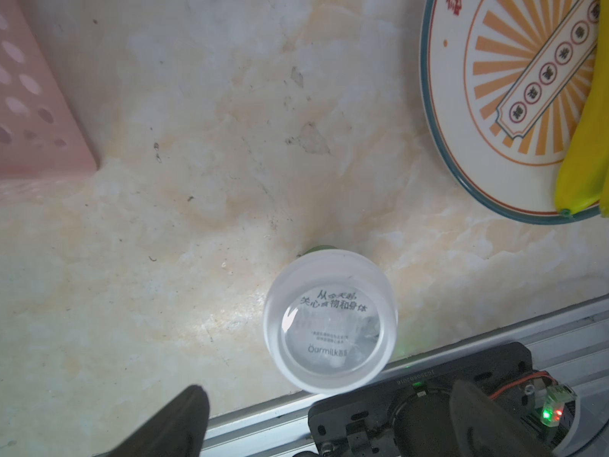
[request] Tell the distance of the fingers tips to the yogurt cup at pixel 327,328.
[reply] 0.03 m
